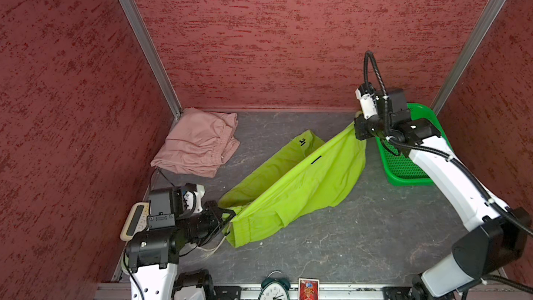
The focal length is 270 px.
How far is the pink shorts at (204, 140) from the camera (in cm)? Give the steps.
Actual size ≈ 30.0 cm
Opposite edges: (168, 134), (239, 147)
Size in pixels = √((239 − 168)² + (147 − 134)²) = 72 px
Depth = focal length × actual size ÷ size in pixels = 270 × 30.0 ÷ 72 = 112.5 cm
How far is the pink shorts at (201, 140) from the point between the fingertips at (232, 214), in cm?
46.2
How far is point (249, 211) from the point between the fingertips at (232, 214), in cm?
5.3
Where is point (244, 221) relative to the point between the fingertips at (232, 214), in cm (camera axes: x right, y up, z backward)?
1.9, -4.0, -6.6
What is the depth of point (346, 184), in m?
0.951
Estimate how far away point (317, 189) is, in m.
0.845
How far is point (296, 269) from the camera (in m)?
0.813
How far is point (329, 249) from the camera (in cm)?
84.7
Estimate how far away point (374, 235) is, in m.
0.884
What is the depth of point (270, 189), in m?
0.721
